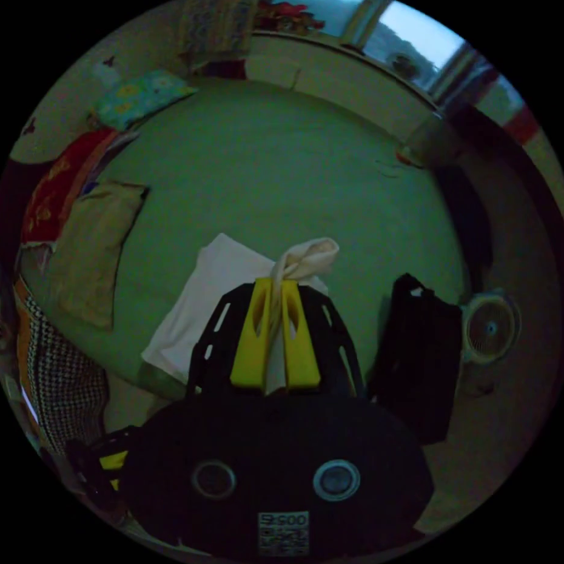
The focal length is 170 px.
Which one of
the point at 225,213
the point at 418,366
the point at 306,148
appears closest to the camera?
the point at 418,366

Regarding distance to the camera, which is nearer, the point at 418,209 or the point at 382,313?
the point at 382,313

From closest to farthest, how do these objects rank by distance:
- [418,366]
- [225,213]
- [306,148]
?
[418,366] < [225,213] < [306,148]

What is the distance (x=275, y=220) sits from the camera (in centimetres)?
53.1

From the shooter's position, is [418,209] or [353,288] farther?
[418,209]

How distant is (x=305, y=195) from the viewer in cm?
58.5

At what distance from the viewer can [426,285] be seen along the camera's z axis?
23.68 inches

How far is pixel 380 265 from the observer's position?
0.573 m

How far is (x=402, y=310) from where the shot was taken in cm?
47.4

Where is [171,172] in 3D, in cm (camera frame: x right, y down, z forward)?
(-42.8, -43.1, 51.1)

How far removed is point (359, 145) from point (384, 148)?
319mm

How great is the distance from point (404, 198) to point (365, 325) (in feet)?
2.555

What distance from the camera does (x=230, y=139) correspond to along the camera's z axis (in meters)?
0.609

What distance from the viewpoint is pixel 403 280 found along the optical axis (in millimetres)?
554

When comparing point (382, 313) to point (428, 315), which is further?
point (382, 313)

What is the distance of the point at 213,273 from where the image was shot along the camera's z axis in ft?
1.462

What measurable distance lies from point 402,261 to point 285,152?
2.235 ft

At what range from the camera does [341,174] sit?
669 millimetres

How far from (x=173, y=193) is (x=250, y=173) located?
0.945ft

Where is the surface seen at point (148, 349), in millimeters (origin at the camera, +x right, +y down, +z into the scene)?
(-365, 181, 360)

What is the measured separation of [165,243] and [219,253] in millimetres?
181

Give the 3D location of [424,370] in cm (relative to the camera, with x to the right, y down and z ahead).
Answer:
(36.9, 22.4, 31.6)

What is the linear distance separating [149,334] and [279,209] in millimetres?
550
